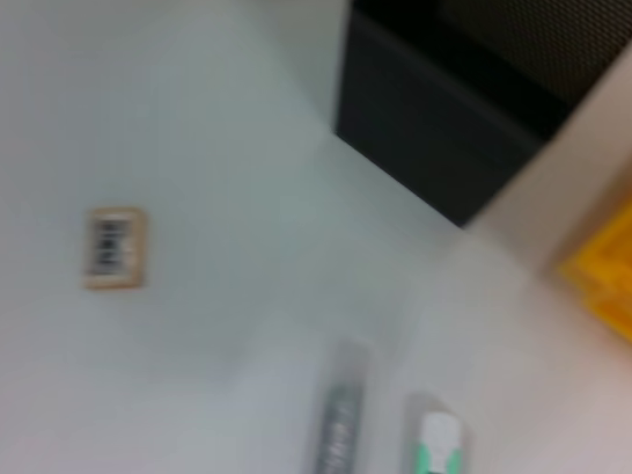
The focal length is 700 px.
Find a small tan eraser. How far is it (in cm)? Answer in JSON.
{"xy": [116, 230], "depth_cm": 28.7}
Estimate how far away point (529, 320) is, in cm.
28.3
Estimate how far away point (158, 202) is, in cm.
30.2
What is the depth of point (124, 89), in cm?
31.8
